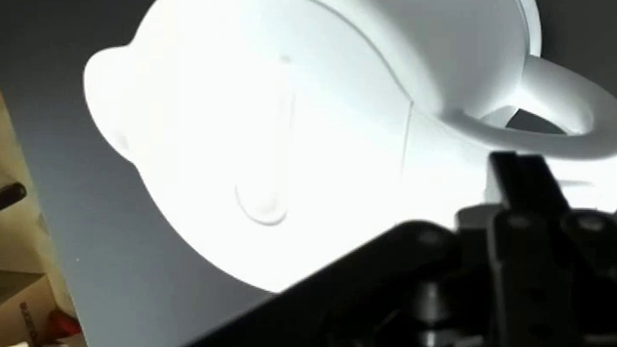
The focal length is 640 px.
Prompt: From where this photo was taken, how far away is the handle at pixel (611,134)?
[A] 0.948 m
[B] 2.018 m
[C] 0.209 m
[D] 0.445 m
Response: [C] 0.209 m

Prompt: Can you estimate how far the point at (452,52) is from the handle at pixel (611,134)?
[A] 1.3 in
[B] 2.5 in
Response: [B] 2.5 in

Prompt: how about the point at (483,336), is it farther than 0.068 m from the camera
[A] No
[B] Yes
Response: [B] Yes

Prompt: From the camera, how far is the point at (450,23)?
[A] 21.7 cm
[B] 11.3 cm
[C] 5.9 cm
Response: [A] 21.7 cm

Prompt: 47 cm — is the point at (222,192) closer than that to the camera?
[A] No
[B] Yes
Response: [B] Yes

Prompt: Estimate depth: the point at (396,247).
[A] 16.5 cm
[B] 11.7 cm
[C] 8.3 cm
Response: [B] 11.7 cm

